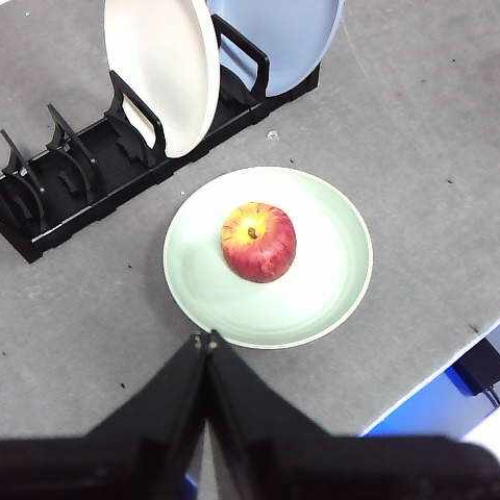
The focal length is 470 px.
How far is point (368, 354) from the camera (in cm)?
42.4
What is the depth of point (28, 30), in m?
0.706
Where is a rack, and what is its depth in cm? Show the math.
Position in the image: (46, 197)
Edge pixels: (116, 73), (171, 174)
Apparent span = √((171 − 116)² + (174 − 73)²) = 115 px
Actual span ≈ 12.5 cm
Depth = focal length × actual span ÷ apparent span = 470 × 12.5 ÷ 115 = 51.1 cm
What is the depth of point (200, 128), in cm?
47.3
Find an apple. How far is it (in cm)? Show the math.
Position in the image: (258, 242)
Edge pixels: (258, 202), (258, 282)
Apparent span = 282 − 202 = 80 px
Actual span ≈ 7.4 cm
Depth = focal length × actual span ÷ apparent span = 470 × 7.4 ÷ 80 = 43.5 cm
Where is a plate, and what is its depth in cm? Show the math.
Position in the image: (289, 311)
Edge pixels: (164, 257), (372, 257)
Apparent span = 372 − 164 = 208 px
Actual span ≈ 19.9 cm
Depth = focal length × actual span ÷ apparent span = 470 × 19.9 ÷ 208 = 45.0 cm
